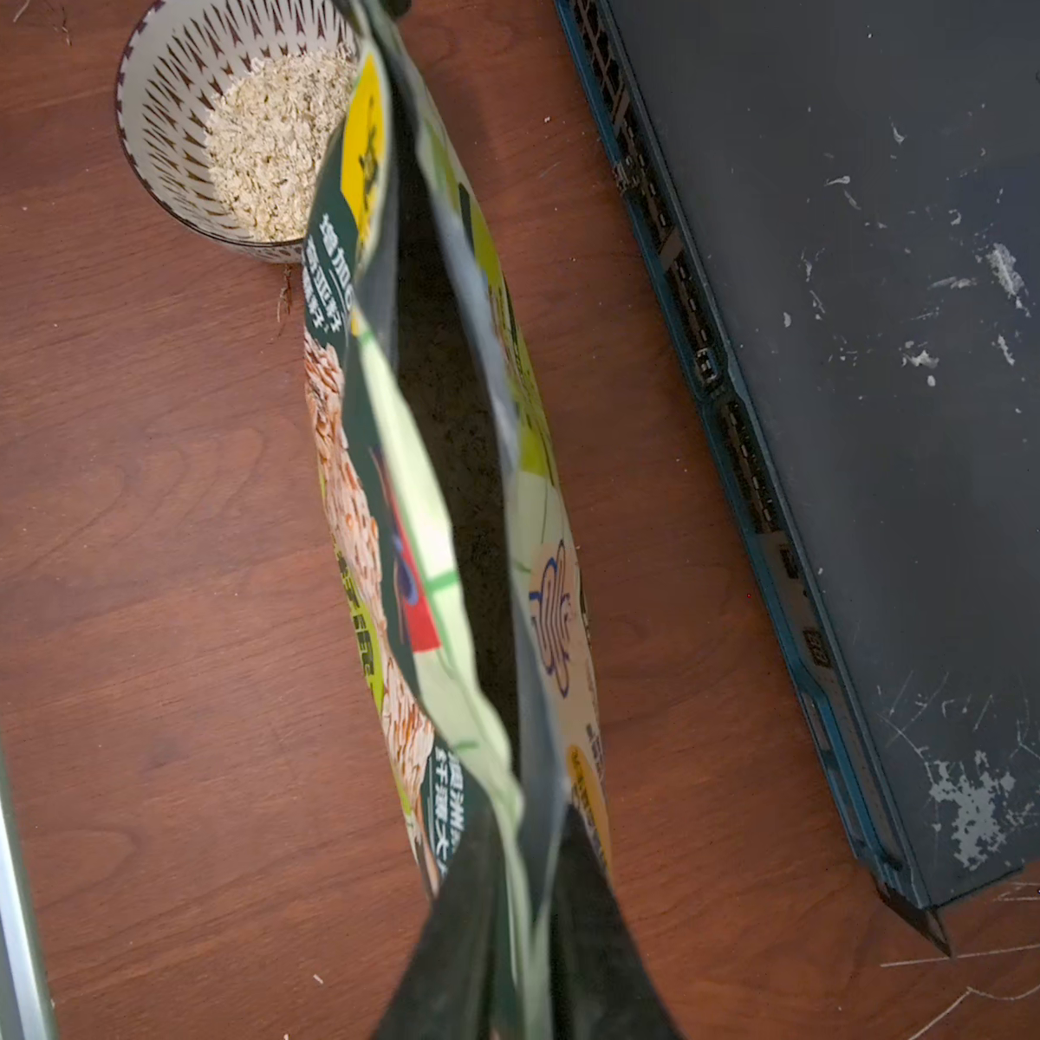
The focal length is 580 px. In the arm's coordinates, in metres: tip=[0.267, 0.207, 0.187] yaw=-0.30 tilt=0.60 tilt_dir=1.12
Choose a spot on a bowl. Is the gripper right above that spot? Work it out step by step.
Bowl: pixel (196, 45)
Going straight down, the gripper lands at: (499, 680)
Gap right in the image ≈ -0.134 m
Gap up in the image ≈ 0.246 m
Image right, in the arm's axes = (cos(yaw), sin(yaw)) = (cos(-0.30), sin(-0.30)) = (0.955, -0.296)
Image up, in the arm's axes = (-sin(yaw), cos(yaw)) = (0.296, 0.955)
Move = gap right × image right + gap up × image up = -0.134 × (0.955, -0.296) + 0.246 × (0.296, 0.955) = (-0.055, 0.275) m
New position = tip + move = (0.267, 0.207) + (-0.055, 0.275) = (0.212, 0.482) m
Length of the move = √((-0.055)² + 0.275²) = 0.280 m
Lined up (within 0.02 m)? 0.280 ≥ 0.02, so no
